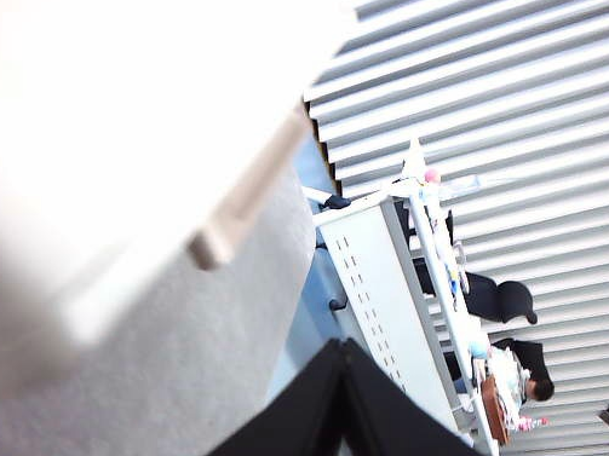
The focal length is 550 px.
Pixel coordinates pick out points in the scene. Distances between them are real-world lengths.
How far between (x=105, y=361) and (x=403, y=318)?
1788 millimetres

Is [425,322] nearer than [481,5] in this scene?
Yes

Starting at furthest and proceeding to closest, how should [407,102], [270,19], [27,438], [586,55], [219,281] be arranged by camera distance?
[407,102] → [586,55] → [219,281] → [27,438] → [270,19]

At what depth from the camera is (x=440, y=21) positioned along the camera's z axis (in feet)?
9.986

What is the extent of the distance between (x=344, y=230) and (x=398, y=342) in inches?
19.32

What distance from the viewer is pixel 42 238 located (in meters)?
0.107

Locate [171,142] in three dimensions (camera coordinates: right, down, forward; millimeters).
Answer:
(-34, -22, 145)

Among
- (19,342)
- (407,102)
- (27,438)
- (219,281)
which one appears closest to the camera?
(19,342)

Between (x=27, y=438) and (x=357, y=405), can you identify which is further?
(x=27, y=438)

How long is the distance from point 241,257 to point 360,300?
155.7 cm

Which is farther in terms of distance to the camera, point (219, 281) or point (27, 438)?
point (219, 281)

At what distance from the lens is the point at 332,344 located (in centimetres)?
12.4

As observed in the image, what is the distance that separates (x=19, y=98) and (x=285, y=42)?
0.142 m

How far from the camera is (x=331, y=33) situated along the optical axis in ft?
1.015

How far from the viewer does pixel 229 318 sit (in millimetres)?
555

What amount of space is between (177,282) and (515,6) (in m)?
2.990

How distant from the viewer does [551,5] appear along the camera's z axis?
113.27 inches

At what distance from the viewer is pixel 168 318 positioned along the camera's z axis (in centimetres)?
46.6

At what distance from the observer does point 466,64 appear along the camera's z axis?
309.4cm

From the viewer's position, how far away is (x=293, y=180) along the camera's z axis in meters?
0.809

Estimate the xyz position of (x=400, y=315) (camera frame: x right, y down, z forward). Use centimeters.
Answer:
(36.7, 33.6, 208.2)

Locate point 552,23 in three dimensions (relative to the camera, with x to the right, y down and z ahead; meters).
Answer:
(1.329, -1.097, 2.916)

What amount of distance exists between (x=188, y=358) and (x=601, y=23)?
3.121 meters
